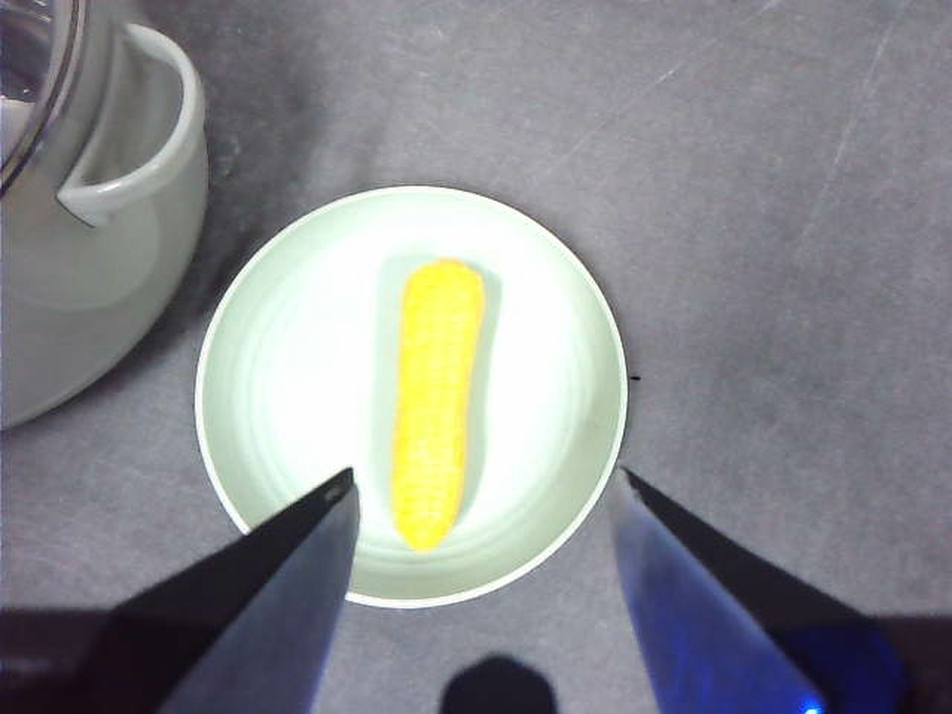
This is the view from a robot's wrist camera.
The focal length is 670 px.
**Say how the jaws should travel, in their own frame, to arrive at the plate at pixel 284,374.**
Move 101 mm left, 58 mm down and 195 mm forward.

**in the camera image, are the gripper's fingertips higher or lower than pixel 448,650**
In the camera image, the gripper's fingertips appear higher than pixel 448,650.

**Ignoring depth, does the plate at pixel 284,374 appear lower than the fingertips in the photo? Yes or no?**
No.

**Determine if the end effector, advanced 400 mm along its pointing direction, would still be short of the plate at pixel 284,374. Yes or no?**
no

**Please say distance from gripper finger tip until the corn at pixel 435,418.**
167 mm, roughly.

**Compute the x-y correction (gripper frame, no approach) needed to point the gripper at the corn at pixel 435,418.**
The sideways and vertical offset from the gripper's axis to the corn at pixel 435,418 is 23 mm left and 62 mm down.

